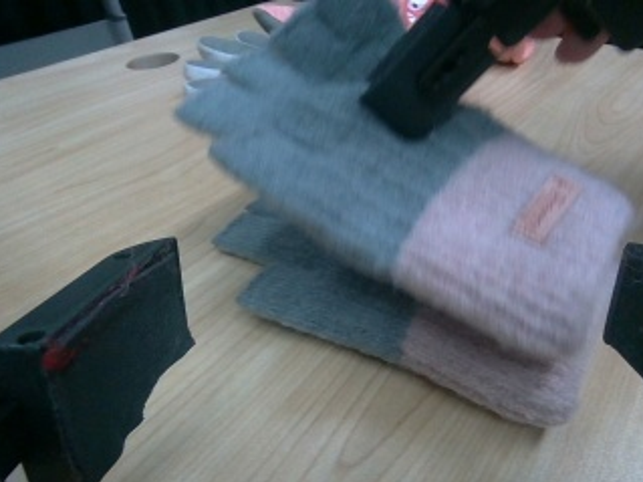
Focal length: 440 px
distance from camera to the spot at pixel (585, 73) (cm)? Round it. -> 33 centimetres
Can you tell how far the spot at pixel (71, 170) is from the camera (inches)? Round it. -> 11 inches
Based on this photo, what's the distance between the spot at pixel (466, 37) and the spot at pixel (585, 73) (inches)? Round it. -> 11 inches
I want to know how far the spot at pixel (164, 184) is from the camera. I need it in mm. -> 255 millimetres
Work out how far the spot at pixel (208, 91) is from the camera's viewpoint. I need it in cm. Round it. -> 17 centimetres
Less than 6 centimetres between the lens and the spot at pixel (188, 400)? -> No
